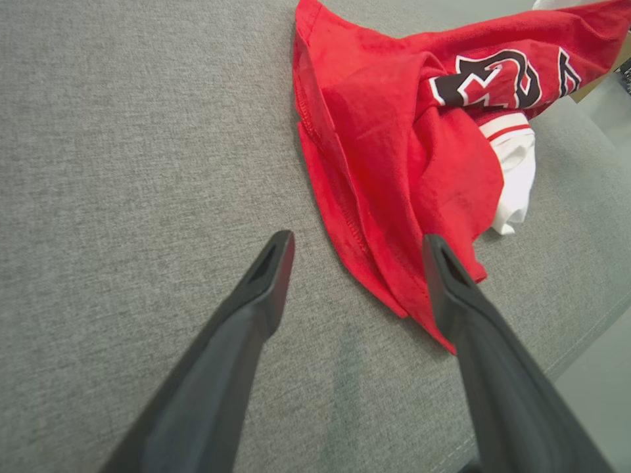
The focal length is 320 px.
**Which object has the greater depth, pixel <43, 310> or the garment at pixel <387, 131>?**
It's the garment at pixel <387, 131>.

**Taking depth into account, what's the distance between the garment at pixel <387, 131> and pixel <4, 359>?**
roughly 0.162 metres

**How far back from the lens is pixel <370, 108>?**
The depth is 0.154 metres.

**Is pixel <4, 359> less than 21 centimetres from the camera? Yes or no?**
Yes

